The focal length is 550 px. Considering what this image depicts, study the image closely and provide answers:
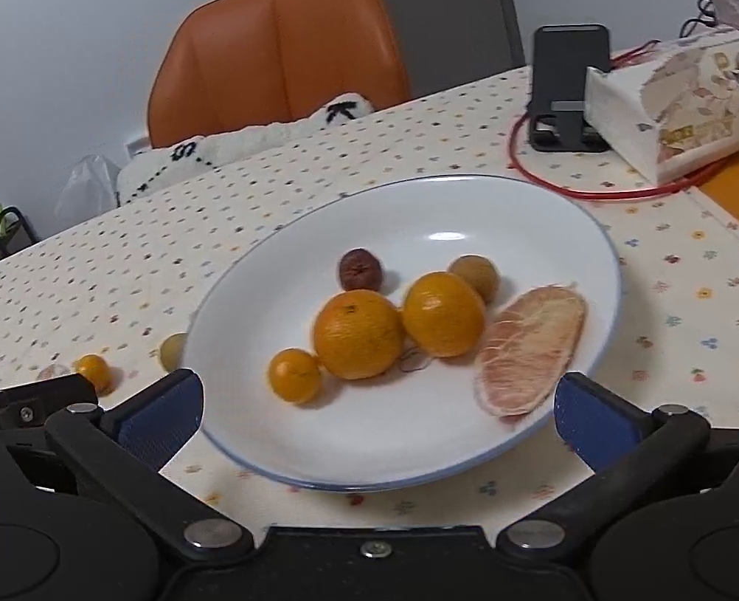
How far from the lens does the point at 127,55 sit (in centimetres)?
151.9

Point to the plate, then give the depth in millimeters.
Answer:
(434, 214), 313 millimeters

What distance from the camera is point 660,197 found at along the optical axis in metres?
0.303

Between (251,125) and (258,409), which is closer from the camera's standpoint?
(258,409)

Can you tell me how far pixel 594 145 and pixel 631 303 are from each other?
169 mm

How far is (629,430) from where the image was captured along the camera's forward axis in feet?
0.303

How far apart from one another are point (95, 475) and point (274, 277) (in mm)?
245

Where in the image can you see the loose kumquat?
[93, 371]

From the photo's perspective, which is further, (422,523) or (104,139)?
(104,139)

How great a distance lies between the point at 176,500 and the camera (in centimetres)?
6.5

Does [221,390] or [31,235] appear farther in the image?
[31,235]

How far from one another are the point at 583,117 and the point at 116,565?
1.340ft

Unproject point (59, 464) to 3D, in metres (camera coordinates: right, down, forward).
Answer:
(-0.051, 0.028, 0.078)

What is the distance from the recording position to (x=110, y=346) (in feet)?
1.153

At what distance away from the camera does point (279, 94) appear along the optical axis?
846 millimetres

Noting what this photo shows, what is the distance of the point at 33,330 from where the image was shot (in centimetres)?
40.5

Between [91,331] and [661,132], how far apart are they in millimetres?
408

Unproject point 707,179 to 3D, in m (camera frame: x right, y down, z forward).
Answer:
(0.221, -0.074, 0.305)

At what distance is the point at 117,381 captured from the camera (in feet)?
1.042
